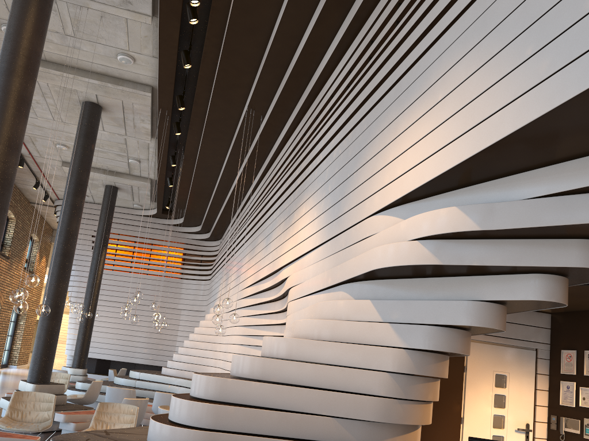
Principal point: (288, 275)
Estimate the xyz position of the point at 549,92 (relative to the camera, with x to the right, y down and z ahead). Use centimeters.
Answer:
(121, -85, 235)

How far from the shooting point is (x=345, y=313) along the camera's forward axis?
13.5ft

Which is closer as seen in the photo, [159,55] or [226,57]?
[226,57]

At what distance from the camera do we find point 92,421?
6.73 m

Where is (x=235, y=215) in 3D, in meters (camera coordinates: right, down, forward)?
(-1.46, -1.66, 13.94)

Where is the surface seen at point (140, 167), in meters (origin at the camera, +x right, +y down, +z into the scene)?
(-3.92, -2.84, 13.42)

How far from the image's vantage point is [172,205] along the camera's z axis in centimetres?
1646

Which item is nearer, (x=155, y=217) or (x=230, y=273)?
(x=230, y=273)

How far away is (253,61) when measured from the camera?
728 cm

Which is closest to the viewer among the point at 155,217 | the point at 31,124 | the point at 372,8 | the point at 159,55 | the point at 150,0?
the point at 372,8

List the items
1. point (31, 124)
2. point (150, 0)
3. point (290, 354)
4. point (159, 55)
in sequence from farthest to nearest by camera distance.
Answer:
1. point (31, 124)
2. point (159, 55)
3. point (150, 0)
4. point (290, 354)

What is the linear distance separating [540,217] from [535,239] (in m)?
0.24

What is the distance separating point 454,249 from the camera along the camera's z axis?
10.7 ft

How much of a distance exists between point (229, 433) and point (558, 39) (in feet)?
9.86

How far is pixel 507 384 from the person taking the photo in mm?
5727

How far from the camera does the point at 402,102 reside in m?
3.95

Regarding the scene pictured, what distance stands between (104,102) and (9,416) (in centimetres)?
590

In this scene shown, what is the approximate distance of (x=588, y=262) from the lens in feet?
9.59

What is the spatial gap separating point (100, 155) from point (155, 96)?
413cm

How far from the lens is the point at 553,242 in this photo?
9.91 ft

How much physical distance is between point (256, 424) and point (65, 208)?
24.0ft

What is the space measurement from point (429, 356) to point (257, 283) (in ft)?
17.8

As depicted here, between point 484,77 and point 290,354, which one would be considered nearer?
point 484,77
